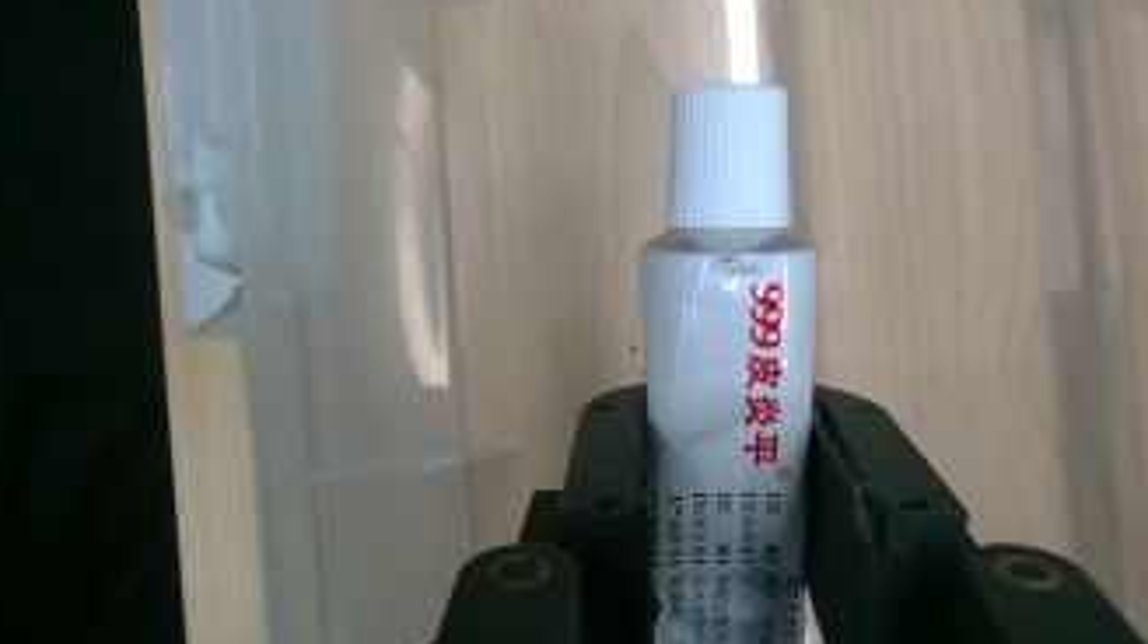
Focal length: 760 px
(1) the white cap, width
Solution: 0.5 in
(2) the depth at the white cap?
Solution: 3.5 in
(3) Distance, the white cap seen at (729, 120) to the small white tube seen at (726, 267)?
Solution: 0.7 in
